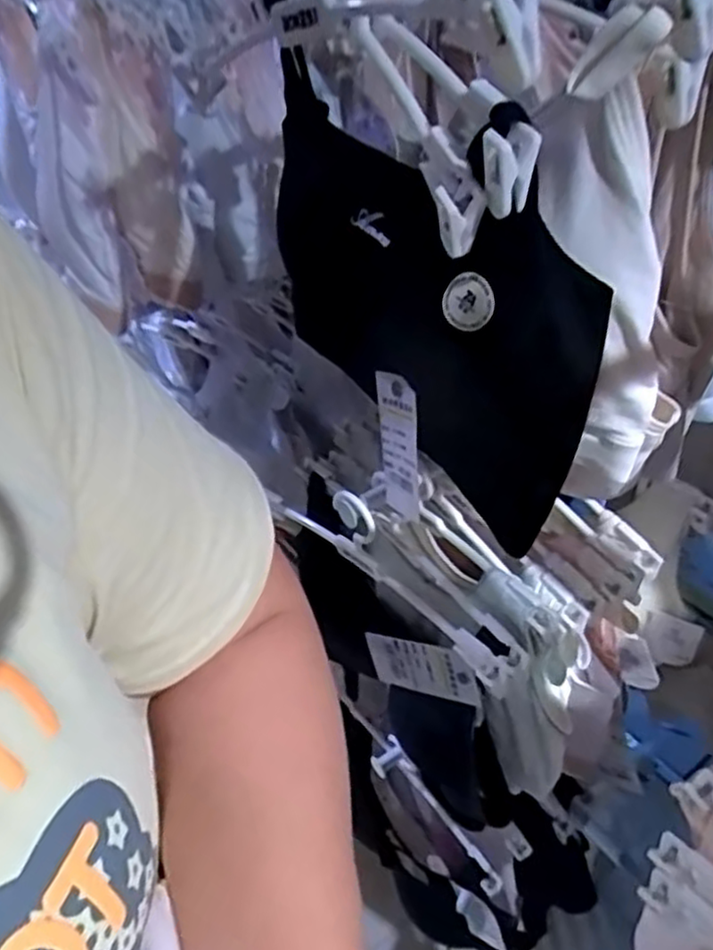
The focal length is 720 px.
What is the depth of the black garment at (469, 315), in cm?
38.9
